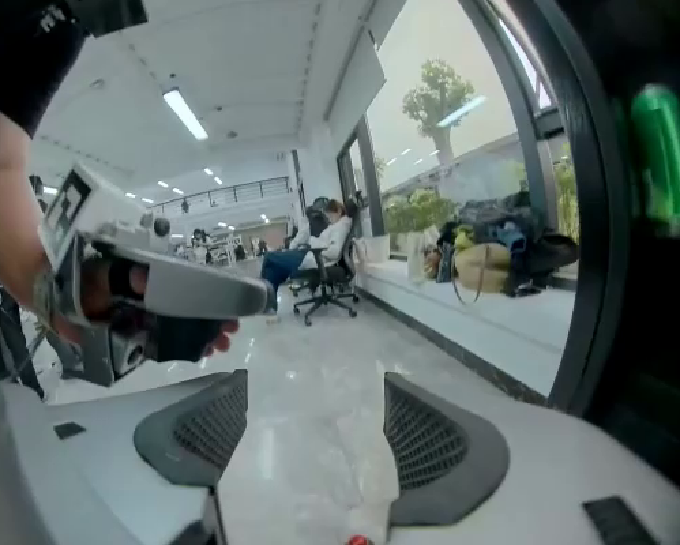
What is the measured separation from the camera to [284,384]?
0.949 metres

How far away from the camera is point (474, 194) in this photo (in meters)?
1.064

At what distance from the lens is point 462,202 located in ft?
3.851

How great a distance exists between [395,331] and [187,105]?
10.355 ft

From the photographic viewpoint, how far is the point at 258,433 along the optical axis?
2.114 ft

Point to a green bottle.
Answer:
[656,169]

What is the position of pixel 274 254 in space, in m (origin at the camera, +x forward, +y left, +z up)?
(1.753, 0.576, 0.164)

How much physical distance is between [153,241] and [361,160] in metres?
2.330

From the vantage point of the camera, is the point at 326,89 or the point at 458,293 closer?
the point at 458,293

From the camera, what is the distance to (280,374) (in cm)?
104.9

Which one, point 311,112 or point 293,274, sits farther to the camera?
point 311,112

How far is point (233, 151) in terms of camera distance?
128.04 inches

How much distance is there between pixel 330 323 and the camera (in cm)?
167.6

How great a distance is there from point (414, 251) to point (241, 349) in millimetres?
1337

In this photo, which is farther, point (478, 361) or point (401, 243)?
point (401, 243)

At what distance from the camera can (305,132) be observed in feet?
10.840

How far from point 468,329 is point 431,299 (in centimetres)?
28.5

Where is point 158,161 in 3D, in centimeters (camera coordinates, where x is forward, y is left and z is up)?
(272.9, 336.8, 213.2)
